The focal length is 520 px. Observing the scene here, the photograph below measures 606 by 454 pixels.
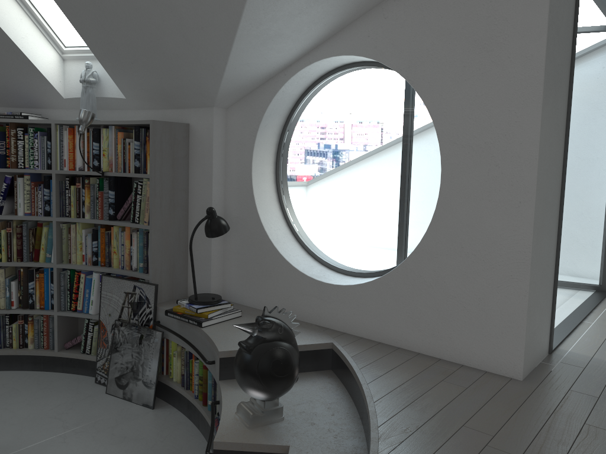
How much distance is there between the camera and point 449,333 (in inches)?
116

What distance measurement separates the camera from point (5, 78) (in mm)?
4129

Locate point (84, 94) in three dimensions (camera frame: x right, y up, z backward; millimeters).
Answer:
(-1718, 920, -4121)

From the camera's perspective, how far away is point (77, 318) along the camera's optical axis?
4563 millimetres

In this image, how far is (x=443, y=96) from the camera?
2894mm

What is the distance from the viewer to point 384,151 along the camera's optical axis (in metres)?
23.3

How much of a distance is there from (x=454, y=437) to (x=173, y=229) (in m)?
2.59

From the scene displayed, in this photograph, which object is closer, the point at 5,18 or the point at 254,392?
the point at 254,392

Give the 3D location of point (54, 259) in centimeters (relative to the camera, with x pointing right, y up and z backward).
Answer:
(-200, -39, -422)

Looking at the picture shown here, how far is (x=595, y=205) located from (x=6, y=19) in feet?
84.4

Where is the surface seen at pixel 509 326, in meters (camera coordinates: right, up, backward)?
(1.08, -0.60, -2.74)

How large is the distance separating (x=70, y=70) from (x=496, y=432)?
401 cm

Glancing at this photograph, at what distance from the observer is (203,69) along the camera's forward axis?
136 inches

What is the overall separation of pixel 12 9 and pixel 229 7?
1.97m

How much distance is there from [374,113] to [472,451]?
3295cm

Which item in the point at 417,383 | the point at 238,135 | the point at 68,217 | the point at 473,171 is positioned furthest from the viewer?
the point at 68,217

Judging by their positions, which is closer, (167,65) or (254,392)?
(254,392)

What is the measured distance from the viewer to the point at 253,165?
3847mm

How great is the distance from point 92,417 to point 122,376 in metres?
0.36

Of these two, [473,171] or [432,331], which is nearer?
[473,171]

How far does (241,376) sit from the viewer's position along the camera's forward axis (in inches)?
97.2

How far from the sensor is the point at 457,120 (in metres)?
2.85

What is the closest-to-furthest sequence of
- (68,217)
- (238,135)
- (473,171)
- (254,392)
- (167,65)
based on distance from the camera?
(254,392) < (473,171) < (167,65) < (238,135) < (68,217)
